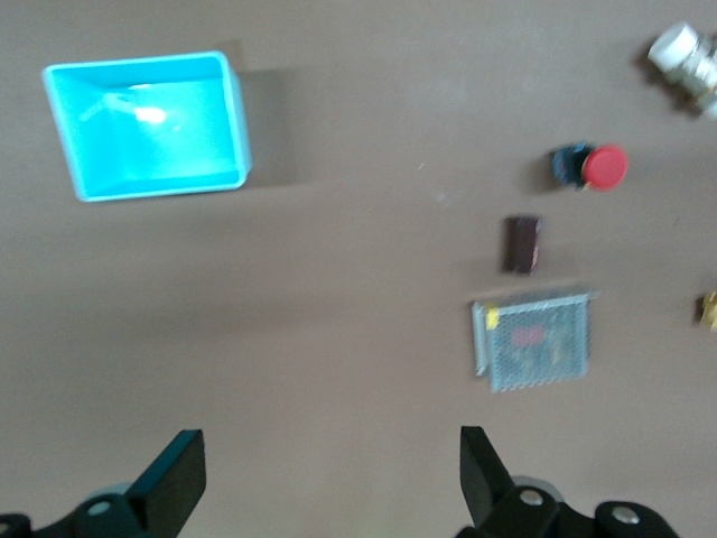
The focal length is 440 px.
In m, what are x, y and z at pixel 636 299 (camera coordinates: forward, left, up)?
(0.507, -0.324, -0.031)

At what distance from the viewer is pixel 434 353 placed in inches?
20.25

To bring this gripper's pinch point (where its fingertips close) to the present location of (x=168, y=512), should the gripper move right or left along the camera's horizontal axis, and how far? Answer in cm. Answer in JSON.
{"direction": "left", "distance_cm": 4.5}

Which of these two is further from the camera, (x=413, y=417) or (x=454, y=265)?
(x=413, y=417)

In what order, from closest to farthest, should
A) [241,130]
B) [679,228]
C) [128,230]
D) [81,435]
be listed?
[241,130]
[128,230]
[679,228]
[81,435]

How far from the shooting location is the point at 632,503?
0.319 ft

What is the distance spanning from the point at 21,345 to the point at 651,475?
0.809 meters

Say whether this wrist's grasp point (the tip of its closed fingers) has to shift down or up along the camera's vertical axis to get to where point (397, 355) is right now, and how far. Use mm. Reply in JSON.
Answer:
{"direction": "down", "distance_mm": 34}

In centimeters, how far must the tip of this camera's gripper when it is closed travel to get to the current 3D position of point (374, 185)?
32.7

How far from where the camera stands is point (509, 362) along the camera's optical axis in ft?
1.570

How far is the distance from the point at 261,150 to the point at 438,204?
190 millimetres

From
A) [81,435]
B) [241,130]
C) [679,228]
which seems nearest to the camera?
[241,130]

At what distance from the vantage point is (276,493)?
565mm

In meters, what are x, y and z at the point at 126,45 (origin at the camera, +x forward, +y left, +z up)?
(0.400, 0.220, 0.213)

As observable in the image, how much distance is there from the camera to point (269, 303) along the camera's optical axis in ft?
1.588

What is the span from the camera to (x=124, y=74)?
0.371 metres

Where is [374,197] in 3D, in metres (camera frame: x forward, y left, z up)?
(0.455, -0.013, 0.080)

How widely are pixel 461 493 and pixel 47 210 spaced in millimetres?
598

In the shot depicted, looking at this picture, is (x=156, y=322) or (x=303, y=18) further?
(x=156, y=322)

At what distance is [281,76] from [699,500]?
0.772 meters

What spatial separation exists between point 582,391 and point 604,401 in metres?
0.036

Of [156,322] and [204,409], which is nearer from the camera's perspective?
[156,322]

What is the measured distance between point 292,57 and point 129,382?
15.88 inches

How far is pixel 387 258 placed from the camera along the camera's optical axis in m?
0.476

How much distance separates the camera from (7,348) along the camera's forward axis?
484 mm

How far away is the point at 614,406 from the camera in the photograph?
1.806 ft

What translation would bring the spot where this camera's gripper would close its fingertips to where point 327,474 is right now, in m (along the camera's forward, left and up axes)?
(0.396, 0.034, -0.198)
